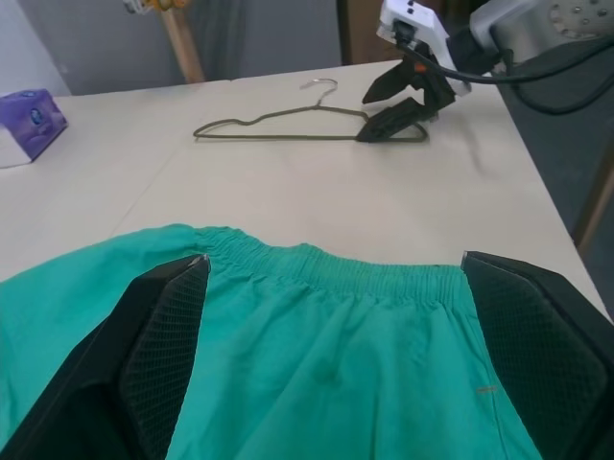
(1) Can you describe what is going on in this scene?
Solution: A green garment with a gathered waist lies on a pale tabletop, between the two dark jaws closest to the camera. Further back, another robot gripper is at the right end of a thin clothes hanger. A purple and white item sits at the left edge of the table.
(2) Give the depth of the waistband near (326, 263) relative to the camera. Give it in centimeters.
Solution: 25.4 cm.
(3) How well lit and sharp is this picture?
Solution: The light is fairly soft and even, and the picture is clear enough to make out the main objects.
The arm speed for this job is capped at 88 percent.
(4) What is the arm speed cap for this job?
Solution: 88 percent
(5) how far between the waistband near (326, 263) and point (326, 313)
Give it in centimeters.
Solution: 3.8 cm.
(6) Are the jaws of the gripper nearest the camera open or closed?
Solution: The jaws are open, with a wide gap between them.
